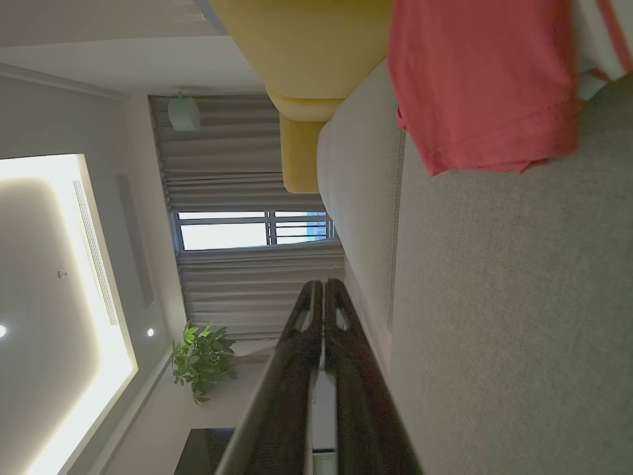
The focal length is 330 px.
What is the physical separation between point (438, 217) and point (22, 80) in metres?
2.964

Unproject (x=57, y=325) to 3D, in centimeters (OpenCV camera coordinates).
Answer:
(-216.9, 73.5, 263.4)

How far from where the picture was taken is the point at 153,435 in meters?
2.811

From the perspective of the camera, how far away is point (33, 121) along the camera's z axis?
7.647 ft

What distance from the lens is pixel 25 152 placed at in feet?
7.382

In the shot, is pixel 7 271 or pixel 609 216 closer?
pixel 609 216

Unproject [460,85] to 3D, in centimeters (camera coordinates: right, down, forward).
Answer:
(7.8, -8.2, 17.9)

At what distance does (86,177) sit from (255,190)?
1609 mm

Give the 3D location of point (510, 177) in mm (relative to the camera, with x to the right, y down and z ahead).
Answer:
(108, -34, 181)

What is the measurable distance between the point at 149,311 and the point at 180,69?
2.692 meters

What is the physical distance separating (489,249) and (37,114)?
3.168 metres

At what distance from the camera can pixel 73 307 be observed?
2842 millimetres

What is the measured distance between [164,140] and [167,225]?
92.8cm

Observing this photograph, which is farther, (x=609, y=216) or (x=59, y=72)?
(x=59, y=72)

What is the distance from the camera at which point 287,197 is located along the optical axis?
383.5cm

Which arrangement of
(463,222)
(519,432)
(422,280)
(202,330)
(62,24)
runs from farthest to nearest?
(202,330), (62,24), (422,280), (463,222), (519,432)

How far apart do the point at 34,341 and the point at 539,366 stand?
3268 millimetres

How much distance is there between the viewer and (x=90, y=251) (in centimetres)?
306.4

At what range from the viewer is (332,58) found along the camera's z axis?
2.473ft

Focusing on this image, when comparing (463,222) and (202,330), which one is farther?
(202,330)

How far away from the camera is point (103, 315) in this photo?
321.2cm

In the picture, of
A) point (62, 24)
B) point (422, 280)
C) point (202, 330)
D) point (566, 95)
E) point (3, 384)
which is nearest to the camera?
point (566, 95)

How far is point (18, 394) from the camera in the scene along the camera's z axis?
218.7cm
